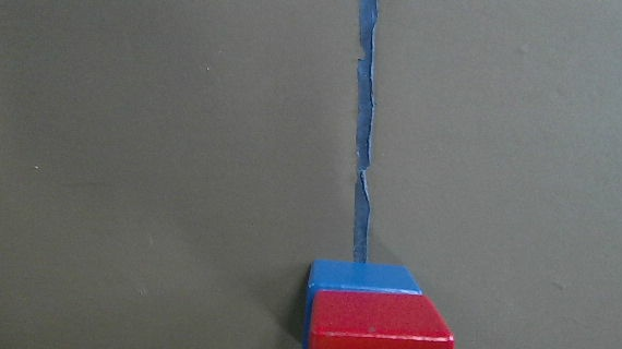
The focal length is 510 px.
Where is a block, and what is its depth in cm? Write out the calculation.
Location: (353, 323)
Edges: (310, 324), (446, 324)
Span in the image = 446 − 310 = 136 px
True span ≈ 5.0 cm
Distance from the camera = focal length × true span / span in the image = 510 × 5.0 / 136 = 18.8 cm
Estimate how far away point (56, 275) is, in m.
0.265
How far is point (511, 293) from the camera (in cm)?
27.4
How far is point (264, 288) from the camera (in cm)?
26.9
